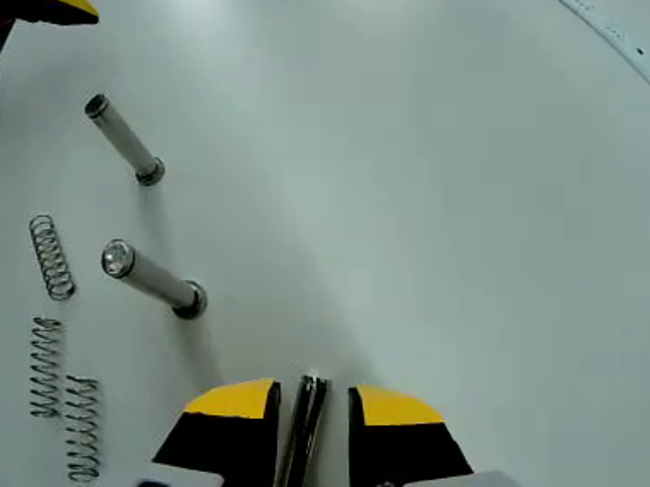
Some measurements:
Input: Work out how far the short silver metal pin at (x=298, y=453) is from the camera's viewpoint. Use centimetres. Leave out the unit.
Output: 12.3
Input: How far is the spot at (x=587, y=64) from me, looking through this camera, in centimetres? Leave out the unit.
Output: 19.4
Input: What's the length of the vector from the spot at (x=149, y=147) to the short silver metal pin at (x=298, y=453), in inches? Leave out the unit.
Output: 6.9
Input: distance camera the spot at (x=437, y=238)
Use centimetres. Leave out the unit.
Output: 15.6
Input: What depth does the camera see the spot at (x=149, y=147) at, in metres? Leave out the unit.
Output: 0.185
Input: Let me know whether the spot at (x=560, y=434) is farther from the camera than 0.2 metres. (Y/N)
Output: N.
